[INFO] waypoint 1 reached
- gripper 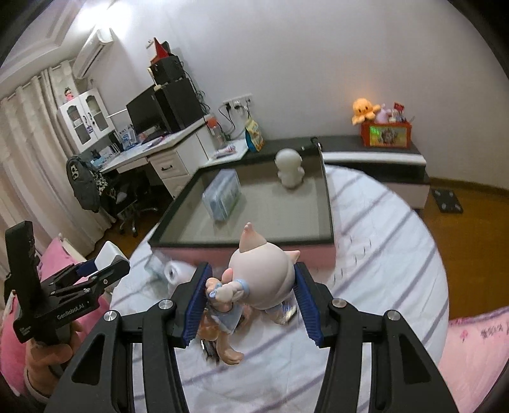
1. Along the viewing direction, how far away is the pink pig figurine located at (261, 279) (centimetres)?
9.2 centimetres
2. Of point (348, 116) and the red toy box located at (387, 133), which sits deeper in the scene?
point (348, 116)
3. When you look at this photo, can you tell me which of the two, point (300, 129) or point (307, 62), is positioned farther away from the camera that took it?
point (300, 129)
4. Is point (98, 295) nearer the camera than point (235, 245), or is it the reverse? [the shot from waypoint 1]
point (98, 295)
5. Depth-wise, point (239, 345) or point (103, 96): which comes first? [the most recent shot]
point (239, 345)
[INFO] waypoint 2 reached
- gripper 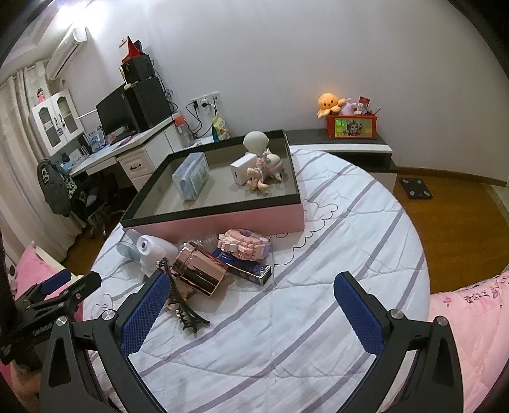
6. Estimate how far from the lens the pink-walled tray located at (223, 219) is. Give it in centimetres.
23.8 centimetres
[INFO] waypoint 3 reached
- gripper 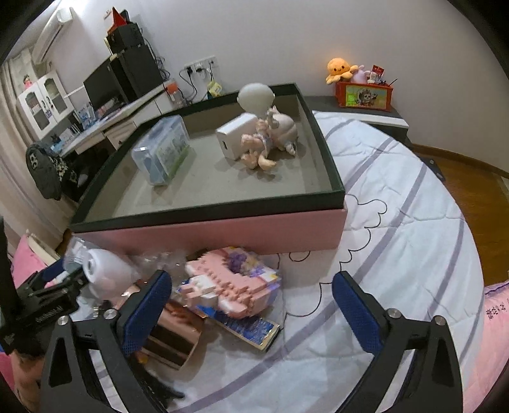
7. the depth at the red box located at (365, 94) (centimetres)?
75.3 centimetres
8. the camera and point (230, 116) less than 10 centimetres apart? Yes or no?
no
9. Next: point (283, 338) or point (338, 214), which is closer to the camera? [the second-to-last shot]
point (283, 338)
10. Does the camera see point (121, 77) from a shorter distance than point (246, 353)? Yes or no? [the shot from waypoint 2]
no
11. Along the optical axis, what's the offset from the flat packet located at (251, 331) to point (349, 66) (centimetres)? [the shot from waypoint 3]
67.6 centimetres
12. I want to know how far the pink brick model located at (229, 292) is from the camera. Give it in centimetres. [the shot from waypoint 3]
9.8 centimetres
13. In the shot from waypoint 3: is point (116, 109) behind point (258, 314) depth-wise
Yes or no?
yes
